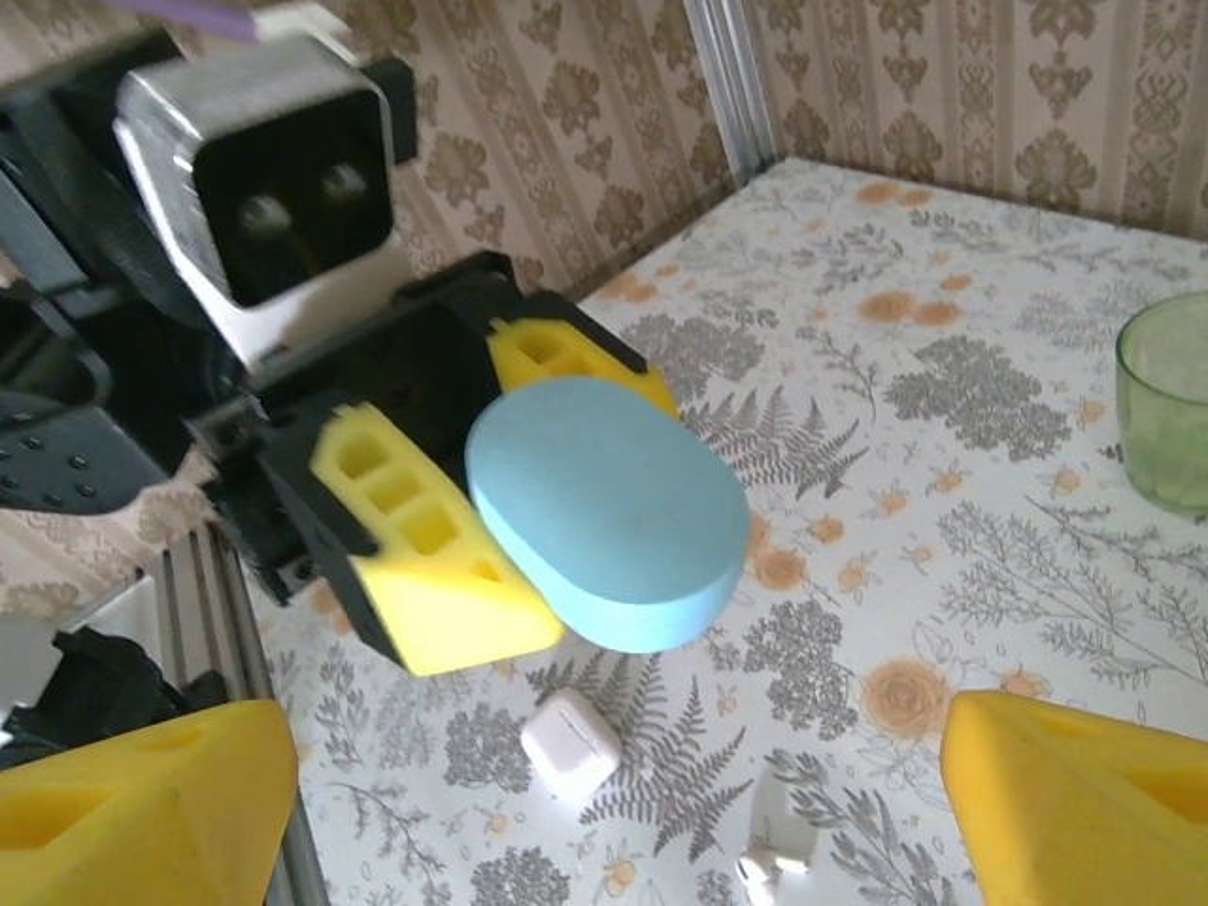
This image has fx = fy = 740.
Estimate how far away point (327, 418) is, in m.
0.16
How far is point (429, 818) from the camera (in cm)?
42.4
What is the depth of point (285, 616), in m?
0.60
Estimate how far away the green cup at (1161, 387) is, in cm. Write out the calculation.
Physical size ≈ 10.5 cm
Edge pixels: (1161, 302), (1161, 504)
Size in the image = 504 - 302 = 202 px
Distance = focal length · physical size / size in the image = 740 · 10.5 / 202 = 38.5 cm
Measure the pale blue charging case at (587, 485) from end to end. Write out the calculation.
Physical size ≈ 5.9 cm
Edge pixels: (500, 398), (716, 614)
Size in the image = √((716 - 500)² + (614 - 398)²) = 305 px
